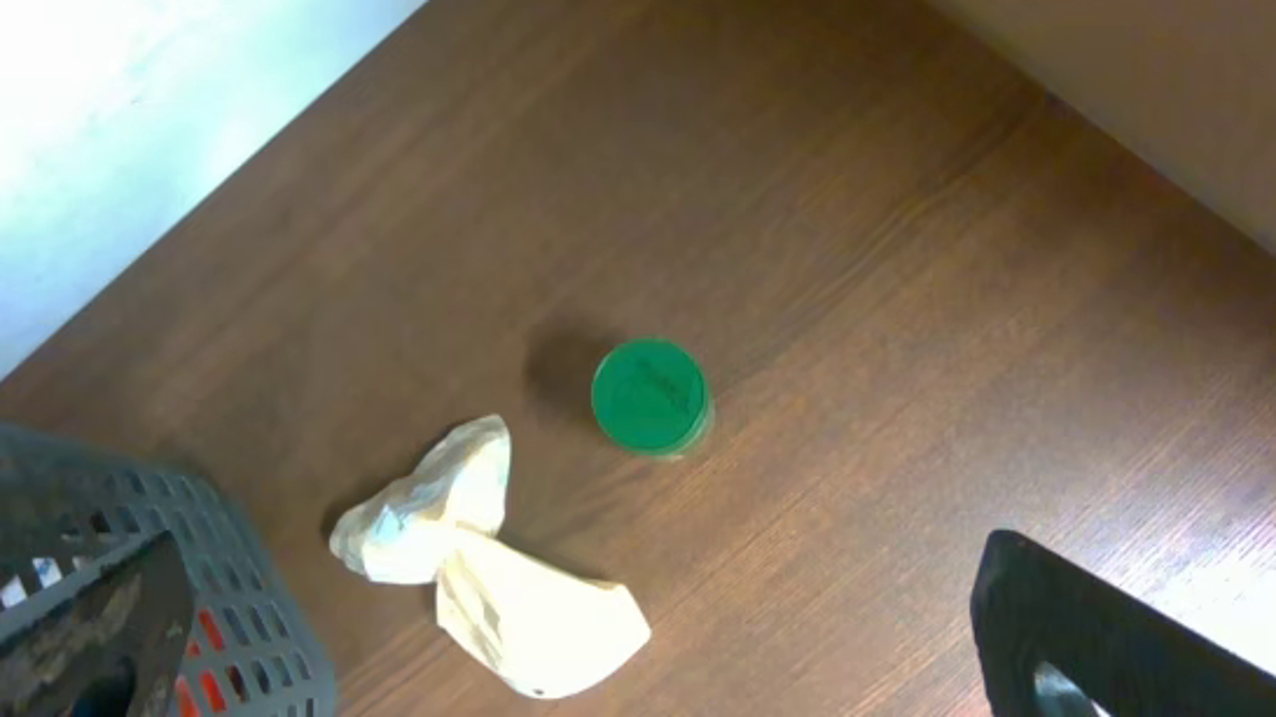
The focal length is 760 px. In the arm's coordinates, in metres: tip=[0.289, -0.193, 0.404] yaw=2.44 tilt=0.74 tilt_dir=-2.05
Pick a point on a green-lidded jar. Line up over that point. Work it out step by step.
Green-lidded jar: at (650, 391)
Where the gripper would land: (723, 532)
Gap right in the image ~ -0.034 m
Gap up in the image ~ 0.079 m
Image right, in the arm's axes = (cos(yaw), sin(yaw)) = (cos(2.44), sin(2.44)) = (-0.764, 0.645)
Image up, in the arm's axes = (-sin(yaw), cos(yaw)) = (-0.645, -0.764)
Move = gap right * image right + gap up * image up = -0.034 * (-0.764, 0.645) + 0.079 * (-0.645, -0.764) = (-0.025, -0.082) m
Goal = tip + move = (0.289, -0.193) + (-0.025, -0.082) = (0.264, -0.275) m
Distance to move = sqrt((-0.025)**2 + (-0.082)**2) = 0.086 m
Lined up already (within 0.02 m)? 0.086 >= 0.02, so no
